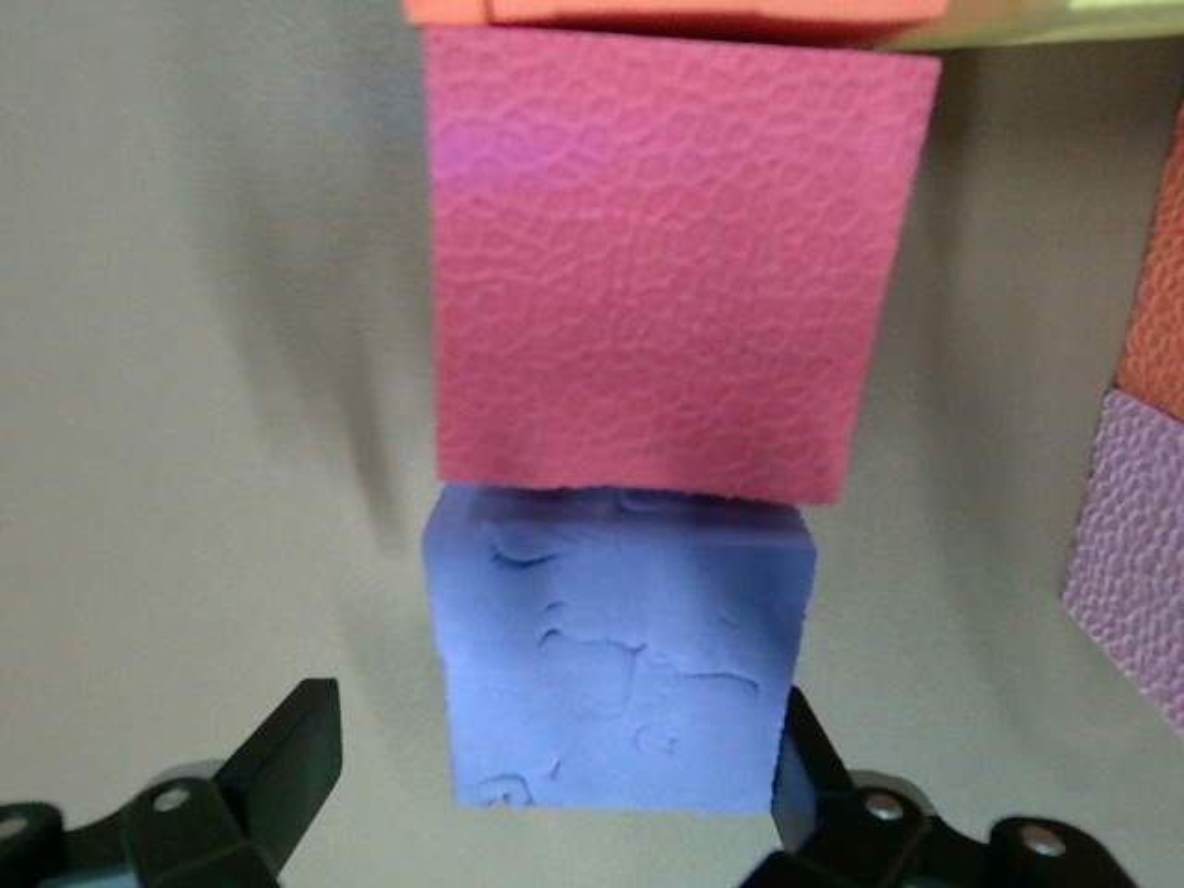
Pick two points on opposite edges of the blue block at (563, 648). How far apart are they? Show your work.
True span ≈ 5.7 cm
Edge pixels: (436, 645), (798, 656)
Span in the image = √((798 - 436)² + (656 - 645)²) = 362 px
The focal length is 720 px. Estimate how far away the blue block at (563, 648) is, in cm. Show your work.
Distance = focal length · true span / span in the image = 720 · 5.7 / 362 = 11.3 cm
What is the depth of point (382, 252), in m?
0.148
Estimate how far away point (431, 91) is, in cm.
8.3
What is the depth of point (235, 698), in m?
0.201
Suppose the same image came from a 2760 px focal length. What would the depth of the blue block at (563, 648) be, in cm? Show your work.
Distance = focal length · true span / span in the image = 2760 · 5.7 / 362 = 43.5 cm
